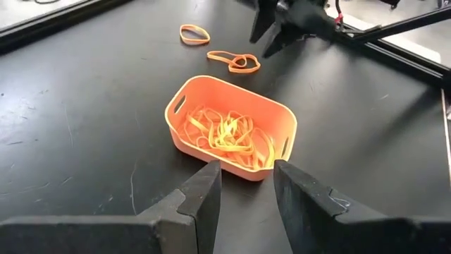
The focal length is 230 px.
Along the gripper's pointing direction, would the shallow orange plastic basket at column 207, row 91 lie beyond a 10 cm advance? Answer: Yes
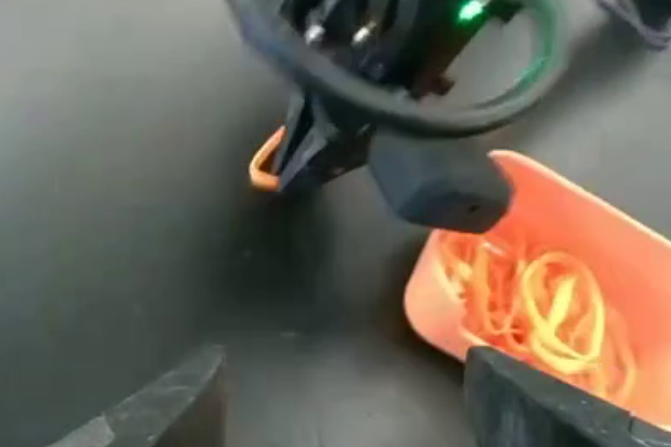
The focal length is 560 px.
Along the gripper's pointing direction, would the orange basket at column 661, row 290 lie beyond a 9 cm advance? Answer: Yes
